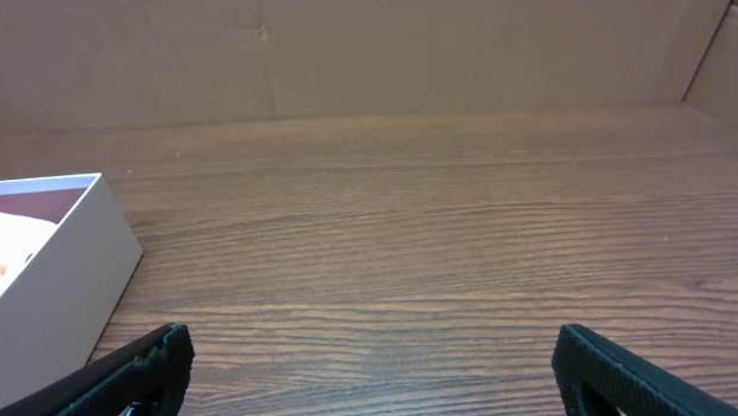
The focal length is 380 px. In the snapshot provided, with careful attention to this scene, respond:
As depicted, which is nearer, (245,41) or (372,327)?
(372,327)

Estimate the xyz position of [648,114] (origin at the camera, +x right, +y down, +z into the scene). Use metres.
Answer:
(0.437, -0.147, 0.594)

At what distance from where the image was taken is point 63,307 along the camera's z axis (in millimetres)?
256

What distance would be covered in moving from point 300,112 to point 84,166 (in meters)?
0.307

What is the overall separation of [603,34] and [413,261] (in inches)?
18.53

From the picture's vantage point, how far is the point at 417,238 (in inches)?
14.78

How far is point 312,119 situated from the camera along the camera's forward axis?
60.8 centimetres

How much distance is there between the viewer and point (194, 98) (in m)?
0.589

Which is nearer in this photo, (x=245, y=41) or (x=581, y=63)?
(x=245, y=41)

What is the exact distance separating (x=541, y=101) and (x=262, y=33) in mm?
440

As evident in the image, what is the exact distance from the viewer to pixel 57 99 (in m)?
0.580

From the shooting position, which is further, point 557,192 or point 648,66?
point 648,66

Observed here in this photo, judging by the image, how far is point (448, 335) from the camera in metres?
0.289

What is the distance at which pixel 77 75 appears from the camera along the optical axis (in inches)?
21.99

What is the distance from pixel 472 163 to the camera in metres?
0.486

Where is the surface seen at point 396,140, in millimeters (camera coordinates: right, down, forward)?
(39, -96, 543)

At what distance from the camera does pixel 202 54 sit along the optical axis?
548 mm

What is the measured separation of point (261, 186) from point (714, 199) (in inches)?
19.93

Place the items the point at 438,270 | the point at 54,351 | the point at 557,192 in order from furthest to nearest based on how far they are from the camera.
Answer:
the point at 557,192
the point at 438,270
the point at 54,351

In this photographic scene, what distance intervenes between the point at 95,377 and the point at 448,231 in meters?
0.343

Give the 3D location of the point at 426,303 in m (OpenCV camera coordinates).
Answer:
(0.047, 0.078, 0.313)

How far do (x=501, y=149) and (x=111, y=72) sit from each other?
1.877 feet

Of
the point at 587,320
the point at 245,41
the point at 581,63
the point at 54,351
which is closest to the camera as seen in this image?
the point at 54,351
